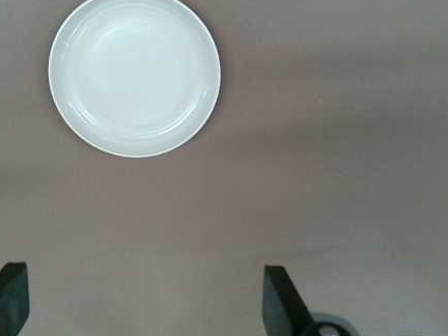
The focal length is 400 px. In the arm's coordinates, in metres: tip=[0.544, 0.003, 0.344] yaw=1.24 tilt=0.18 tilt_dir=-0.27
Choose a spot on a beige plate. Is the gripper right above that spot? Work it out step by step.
Beige plate: at (135, 73)
Going straight down, the gripper lands at: (160, 94)
Gap right in the picture: about -0.029 m
Gap up in the picture: about 0.026 m
Picture right, in the arm's axes = (cos(yaw), sin(yaw)) = (cos(1.24), sin(1.24)) = (0.325, 0.946)
Picture up, in the arm's axes = (-sin(yaw), cos(yaw)) = (-0.946, 0.325)
Move = gap right * picture right + gap up * picture up = -0.029 * (0.325, 0.946) + 0.026 * (-0.946, 0.325) = (-0.034, -0.019) m
Target = tip + move = (0.544, 0.003) + (-0.034, -0.019) = (0.510, -0.016) m
Distance to move = sqrt((-0.034)^2 + (-0.019)^2) = 0.039 m
Lined up (within 0.02 m)? 0.039 >= 0.02, so no
